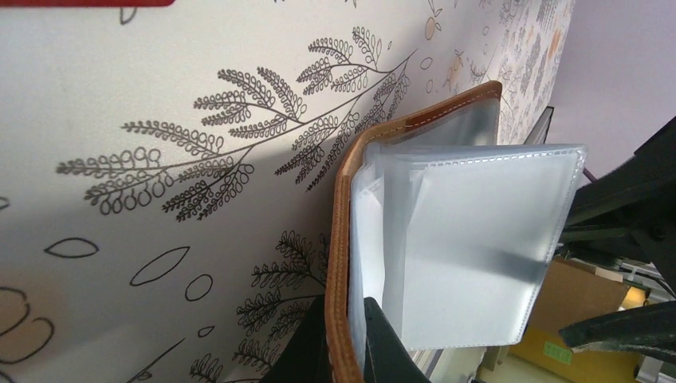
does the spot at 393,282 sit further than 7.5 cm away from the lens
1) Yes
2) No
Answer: 1)
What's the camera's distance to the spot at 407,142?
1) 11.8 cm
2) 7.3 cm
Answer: 1)
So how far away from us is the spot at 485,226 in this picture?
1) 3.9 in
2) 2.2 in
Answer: 1)
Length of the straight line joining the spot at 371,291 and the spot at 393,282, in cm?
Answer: 0.8 cm
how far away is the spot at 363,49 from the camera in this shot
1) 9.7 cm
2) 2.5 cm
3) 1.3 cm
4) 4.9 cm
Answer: 1)
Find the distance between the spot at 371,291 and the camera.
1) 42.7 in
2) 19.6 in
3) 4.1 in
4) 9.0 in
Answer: 3)
